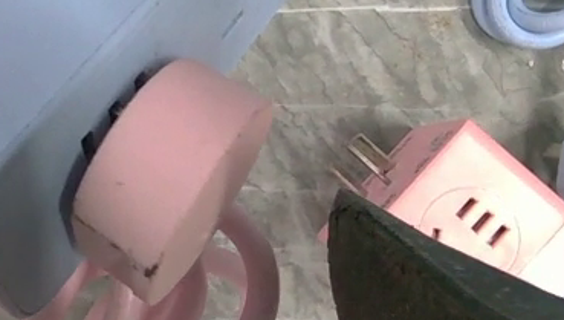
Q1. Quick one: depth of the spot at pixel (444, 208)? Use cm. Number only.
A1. 21.9

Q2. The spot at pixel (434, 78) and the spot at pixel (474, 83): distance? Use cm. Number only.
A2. 1.6

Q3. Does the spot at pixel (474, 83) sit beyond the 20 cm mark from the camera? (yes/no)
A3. yes

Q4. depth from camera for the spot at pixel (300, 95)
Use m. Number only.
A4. 0.275

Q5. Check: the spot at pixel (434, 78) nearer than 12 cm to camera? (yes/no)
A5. no

